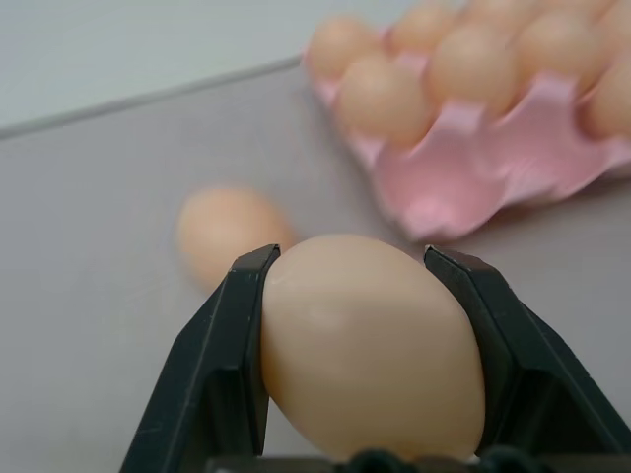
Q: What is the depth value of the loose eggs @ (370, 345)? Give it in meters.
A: 0.067 metres
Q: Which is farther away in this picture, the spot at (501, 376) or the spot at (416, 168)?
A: the spot at (416, 168)
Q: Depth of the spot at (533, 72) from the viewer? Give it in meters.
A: 0.175 metres
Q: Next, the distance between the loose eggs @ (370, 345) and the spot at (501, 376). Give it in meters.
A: 0.022 metres
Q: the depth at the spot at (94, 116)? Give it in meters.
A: 0.228 metres
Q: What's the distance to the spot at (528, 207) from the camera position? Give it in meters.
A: 0.170 metres
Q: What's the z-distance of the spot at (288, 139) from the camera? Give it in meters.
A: 0.206 metres
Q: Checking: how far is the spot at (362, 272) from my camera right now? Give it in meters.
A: 0.074 metres
